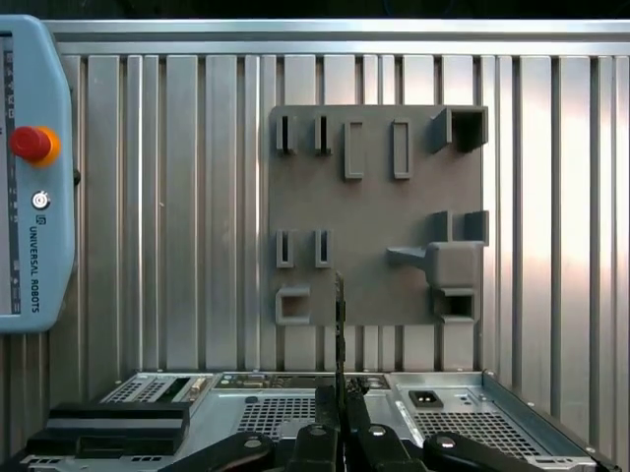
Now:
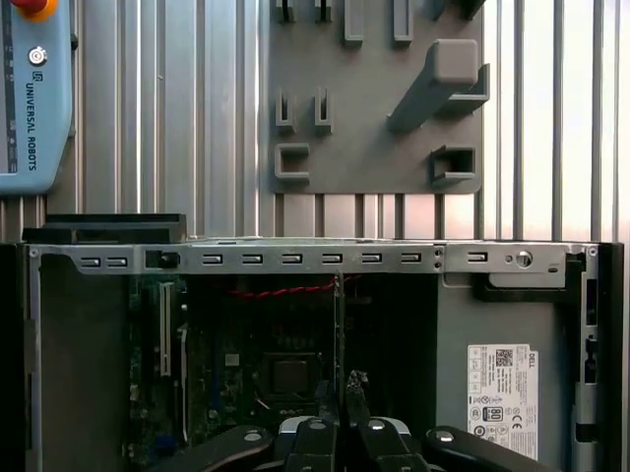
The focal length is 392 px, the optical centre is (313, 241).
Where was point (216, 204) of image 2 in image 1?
[217, 334]
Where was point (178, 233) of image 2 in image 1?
[182, 431]
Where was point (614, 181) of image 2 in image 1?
[612, 310]
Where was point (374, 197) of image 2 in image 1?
[374, 327]
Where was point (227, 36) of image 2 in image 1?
[228, 168]
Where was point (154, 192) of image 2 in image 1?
[156, 322]
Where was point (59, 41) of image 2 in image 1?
[62, 185]
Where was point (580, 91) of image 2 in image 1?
[578, 221]
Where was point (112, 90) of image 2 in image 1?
[114, 221]
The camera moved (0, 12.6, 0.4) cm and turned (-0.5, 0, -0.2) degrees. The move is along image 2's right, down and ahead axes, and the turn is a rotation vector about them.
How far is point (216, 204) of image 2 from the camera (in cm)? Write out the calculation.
In image 1: (217, 334)
Lens distortion: small
With the camera's turn undone = (217, 334) rotated by (0.5, 0, 0.2) degrees = (217, 330)
Disparity in y = 330 - 204 = 126 px
Pixels from centre = 330 - 241 = 89 px
Depth = (focal length · move down - pixels from centre · move ahead) / disparity = (392 · 12.6 - 89 · 0.4) / 126 = (4939.2 - 35.6) / 126 = 4903.6 / 126 = 38.9 cm
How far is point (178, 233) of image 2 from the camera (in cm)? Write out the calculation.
In image 1: (182, 431)
Lens distortion: small
With the camera's turn undone = (182, 431) rotated by (0.5, 0, 0.2) degrees = (182, 426)
Disparity in y = 426 - 233 = 193 px
Pixels from centre = 426 - 241 = 185 px
Depth = (focal length · move down - pixels from centre · move ahead) / disparity = (392 · 12.6 - 185 · 0.4) / 193 = (4939.2 - 74) / 193 = 4865.2 / 193 = 25.2 cm
